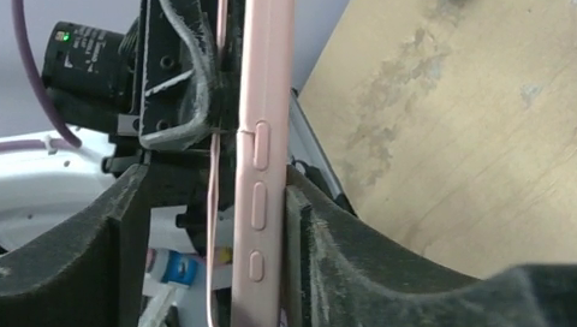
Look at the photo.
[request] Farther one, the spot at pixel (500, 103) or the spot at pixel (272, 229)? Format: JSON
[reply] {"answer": "spot at pixel (500, 103)"}
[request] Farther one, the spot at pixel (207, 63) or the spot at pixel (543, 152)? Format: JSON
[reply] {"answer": "spot at pixel (543, 152)"}
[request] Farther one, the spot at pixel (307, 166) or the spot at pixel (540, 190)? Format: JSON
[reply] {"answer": "spot at pixel (307, 166)"}
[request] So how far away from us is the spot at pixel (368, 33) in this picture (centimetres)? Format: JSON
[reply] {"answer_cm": 59.1}
